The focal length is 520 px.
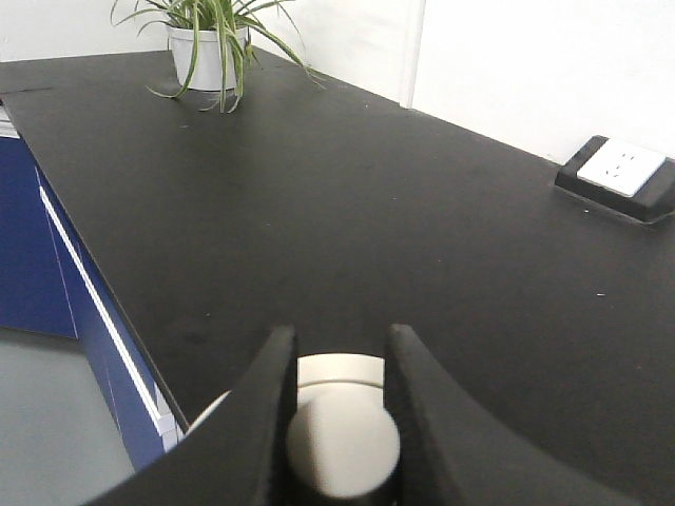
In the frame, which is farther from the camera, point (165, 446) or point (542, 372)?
point (165, 446)

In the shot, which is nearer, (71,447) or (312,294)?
(312,294)

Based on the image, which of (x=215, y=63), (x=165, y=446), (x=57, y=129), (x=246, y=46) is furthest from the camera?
(x=246, y=46)

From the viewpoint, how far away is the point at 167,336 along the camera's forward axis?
18.63 inches

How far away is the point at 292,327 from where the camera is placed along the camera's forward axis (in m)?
0.495

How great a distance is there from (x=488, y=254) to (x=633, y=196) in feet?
0.855

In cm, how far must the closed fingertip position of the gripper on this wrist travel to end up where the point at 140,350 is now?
40.1

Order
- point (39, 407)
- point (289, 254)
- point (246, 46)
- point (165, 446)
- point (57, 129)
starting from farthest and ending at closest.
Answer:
point (39, 407)
point (246, 46)
point (57, 129)
point (165, 446)
point (289, 254)

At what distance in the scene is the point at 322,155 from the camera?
34.79 inches

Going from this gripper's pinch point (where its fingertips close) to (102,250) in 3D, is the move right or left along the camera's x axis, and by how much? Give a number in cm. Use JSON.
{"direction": "left", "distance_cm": 26.4}

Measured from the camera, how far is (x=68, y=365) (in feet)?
4.744

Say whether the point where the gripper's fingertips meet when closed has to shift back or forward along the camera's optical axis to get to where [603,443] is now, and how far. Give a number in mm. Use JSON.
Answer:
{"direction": "forward", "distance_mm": 279}

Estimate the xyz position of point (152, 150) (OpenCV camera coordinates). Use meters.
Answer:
(-0.301, -0.137, 0.861)

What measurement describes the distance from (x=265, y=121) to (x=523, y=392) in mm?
741

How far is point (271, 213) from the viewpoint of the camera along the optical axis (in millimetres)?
695

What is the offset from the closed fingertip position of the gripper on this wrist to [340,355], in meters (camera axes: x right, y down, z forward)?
(0.001, 0.004, 0.025)

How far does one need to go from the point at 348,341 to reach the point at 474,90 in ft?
2.304

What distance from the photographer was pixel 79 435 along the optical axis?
1.256 metres

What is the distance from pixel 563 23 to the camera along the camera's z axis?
835 millimetres

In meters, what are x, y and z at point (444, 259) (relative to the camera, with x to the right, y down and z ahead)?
(0.128, 0.031, 0.617)

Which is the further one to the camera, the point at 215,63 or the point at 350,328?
the point at 215,63

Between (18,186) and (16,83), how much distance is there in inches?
8.75

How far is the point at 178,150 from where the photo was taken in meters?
0.867

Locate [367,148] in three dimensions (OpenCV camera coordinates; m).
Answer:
(0.055, -0.152, 0.925)

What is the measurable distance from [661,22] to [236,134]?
0.678 metres

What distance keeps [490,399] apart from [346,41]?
106.1 centimetres

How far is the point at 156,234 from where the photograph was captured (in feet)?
2.068
